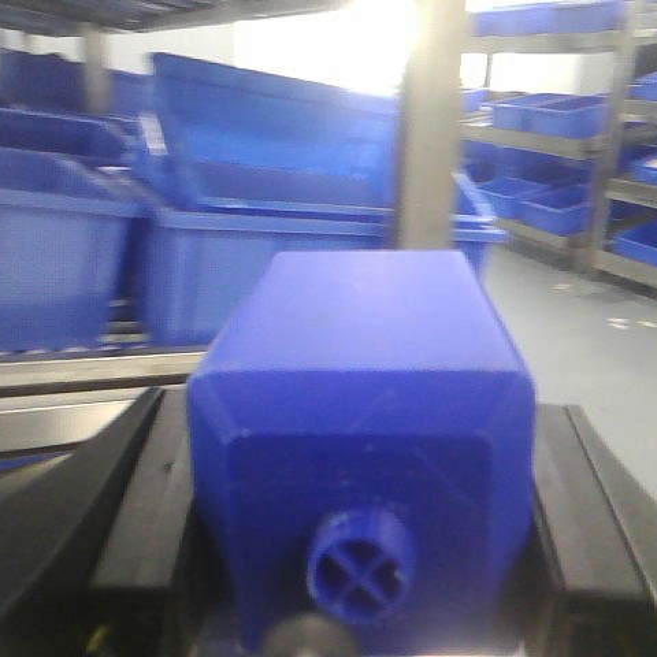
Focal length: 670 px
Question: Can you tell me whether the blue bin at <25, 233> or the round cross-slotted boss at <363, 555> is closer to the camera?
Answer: The round cross-slotted boss

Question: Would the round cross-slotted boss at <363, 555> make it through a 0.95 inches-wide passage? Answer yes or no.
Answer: Yes

